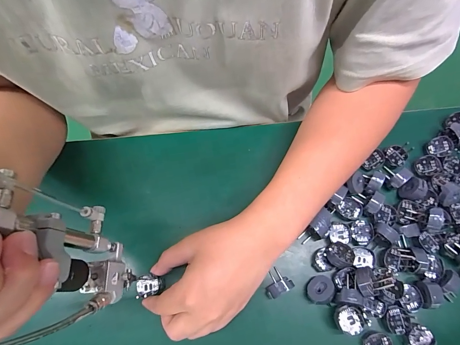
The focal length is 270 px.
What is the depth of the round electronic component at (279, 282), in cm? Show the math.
Edge pixels: (268, 298), (291, 279)
Real size ≈ 3.2 cm
Size in the image = √((291 − 268)² + (298 − 279)²) = 30 px
Depth = focal length × real size / size in the image = 270 × 3.2 / 30 = 28.8 cm
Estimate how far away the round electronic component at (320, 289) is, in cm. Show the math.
Edge pixels: (305, 289), (335, 289)
Real size ≈ 3.3 cm
Size in the image = 335 − 305 = 30 px
Depth = focal length × real size / size in the image = 270 × 3.3 / 30 = 29.7 cm
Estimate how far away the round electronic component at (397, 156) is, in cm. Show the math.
Edge pixels: (383, 151), (410, 151)
Real size ≈ 3.3 cm
Size in the image = 410 − 383 = 27 px
Depth = focal length × real size / size in the image = 270 × 3.3 / 27 = 33.0 cm
